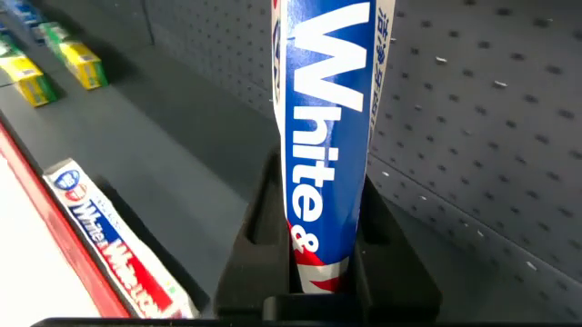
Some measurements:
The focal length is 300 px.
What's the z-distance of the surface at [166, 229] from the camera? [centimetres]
Its depth is about 31.9 centimetres.
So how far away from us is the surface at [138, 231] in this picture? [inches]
Depth: 12.5 inches.
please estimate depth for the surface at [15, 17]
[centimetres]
The depth is 55.9 centimetres.
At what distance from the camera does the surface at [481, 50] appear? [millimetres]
The depth is 223 millimetres.
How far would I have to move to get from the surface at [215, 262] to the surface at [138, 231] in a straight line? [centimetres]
Best guess: 9.3 centimetres.
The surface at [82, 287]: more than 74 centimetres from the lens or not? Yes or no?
no
